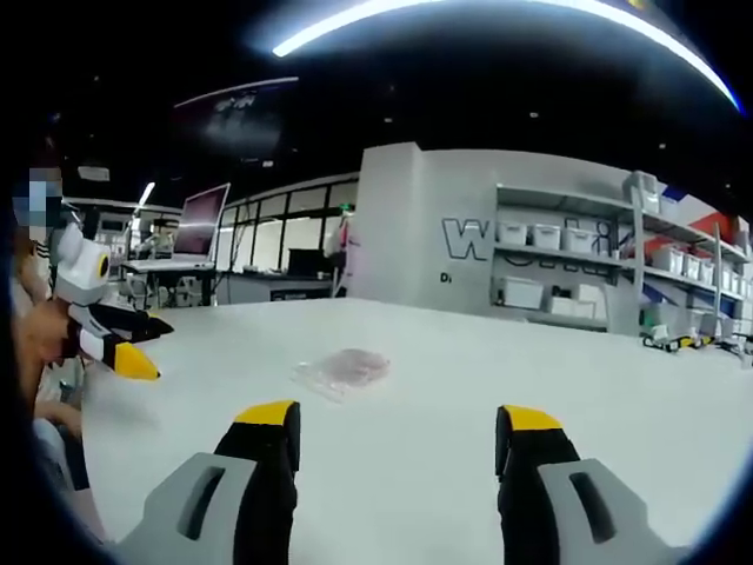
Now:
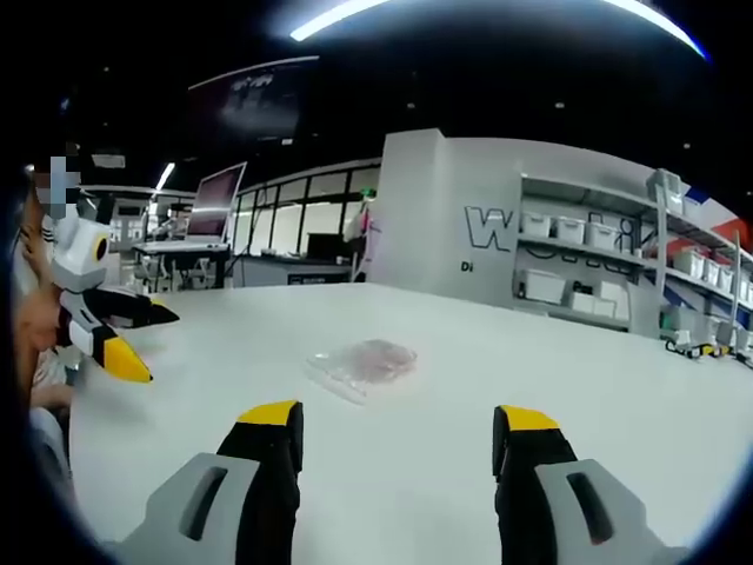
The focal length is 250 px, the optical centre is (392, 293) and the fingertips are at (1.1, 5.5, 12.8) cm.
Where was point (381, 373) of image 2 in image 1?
[358, 376]
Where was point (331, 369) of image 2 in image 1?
[313, 373]
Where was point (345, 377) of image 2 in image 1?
[325, 380]
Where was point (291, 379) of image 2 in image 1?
[278, 385]
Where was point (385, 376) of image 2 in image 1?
[361, 379]
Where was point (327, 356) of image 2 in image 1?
[310, 363]
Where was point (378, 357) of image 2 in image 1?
[354, 363]
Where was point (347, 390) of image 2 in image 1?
[328, 391]
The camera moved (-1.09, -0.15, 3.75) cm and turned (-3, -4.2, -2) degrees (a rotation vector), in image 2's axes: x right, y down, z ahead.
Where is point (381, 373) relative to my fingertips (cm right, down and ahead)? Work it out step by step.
In image 1: (358, 376)
Lens distortion: too large to triangulate
Depth by eye: about 27.6 cm
Right of the camera: about -1.3 cm
Down from the camera: about 9.1 cm
From the fingertips = (right, down, depth) - fingertips = (-1.3, 9.1, 27.6) - (1.1, 5.5, 12.8) = (-2.4, 3.6, 14.8) cm
Is that point where the fingertips would close? no
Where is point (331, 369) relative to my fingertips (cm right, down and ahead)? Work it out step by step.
In image 1: (313, 373)
Lens distortion: too large to triangulate
Depth by eye: about 26.7 cm
Right of the camera: about -6.9 cm
Down from the camera: about 8.5 cm
From the fingertips = (right, down, depth) - fingertips = (-6.9, 8.5, 26.7) - (1.1, 5.5, 12.8) = (-8.0, 3.0, 13.9) cm
Is that point where the fingertips would close? no
